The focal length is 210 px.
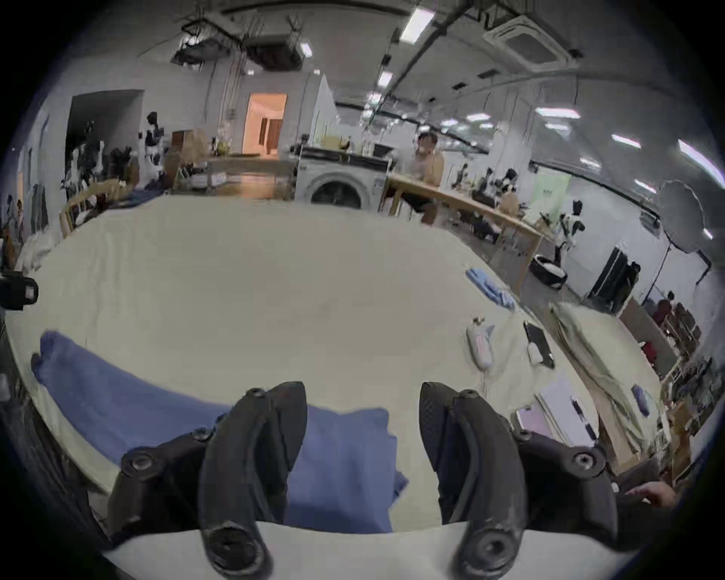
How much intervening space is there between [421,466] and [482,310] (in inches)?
16.94

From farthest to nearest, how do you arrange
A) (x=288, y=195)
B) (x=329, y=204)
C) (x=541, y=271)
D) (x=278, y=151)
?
(x=278, y=151) → (x=541, y=271) → (x=288, y=195) → (x=329, y=204)

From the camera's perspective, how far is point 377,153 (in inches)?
240.04

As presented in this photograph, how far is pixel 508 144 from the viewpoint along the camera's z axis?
4.187 m

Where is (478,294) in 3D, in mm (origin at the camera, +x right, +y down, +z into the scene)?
(351, 12, 587)

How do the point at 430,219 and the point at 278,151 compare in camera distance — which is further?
the point at 278,151

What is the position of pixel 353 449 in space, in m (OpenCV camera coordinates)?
(-0.010, 0.182, 0.203)

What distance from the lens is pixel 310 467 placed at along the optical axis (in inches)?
6.89

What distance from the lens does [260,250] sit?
505mm

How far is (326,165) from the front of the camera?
3.983ft

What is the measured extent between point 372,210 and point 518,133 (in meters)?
6.346

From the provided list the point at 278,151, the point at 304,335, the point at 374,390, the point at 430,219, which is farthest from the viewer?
the point at 278,151

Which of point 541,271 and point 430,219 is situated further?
point 541,271

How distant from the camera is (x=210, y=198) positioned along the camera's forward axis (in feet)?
2.754

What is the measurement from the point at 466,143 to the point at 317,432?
8131mm

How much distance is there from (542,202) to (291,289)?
5.242 metres

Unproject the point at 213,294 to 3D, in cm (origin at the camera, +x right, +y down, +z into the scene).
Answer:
(-28.1, 0.7, 34.2)

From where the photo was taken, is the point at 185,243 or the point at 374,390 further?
the point at 185,243

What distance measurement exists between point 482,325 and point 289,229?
61.2 cm

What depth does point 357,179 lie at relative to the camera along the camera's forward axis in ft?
4.224

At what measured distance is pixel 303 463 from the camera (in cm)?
17.7

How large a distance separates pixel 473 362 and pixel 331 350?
26.2 centimetres

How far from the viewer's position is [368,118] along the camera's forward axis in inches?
214.63
